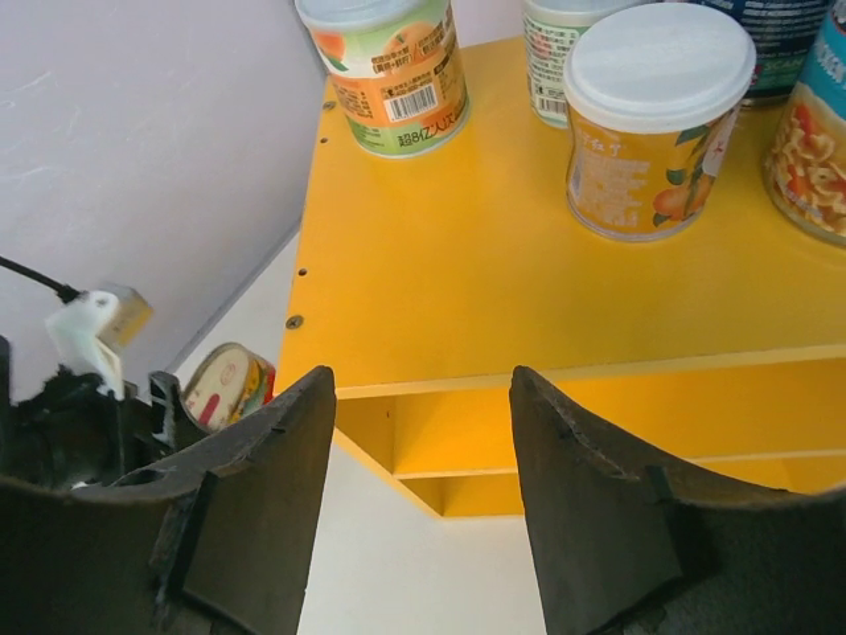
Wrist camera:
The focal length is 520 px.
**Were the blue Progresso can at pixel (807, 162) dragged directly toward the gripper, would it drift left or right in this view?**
left

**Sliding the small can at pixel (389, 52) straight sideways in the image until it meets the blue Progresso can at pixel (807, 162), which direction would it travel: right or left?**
right

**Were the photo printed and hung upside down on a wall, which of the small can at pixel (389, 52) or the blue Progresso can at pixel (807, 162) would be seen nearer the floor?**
the small can

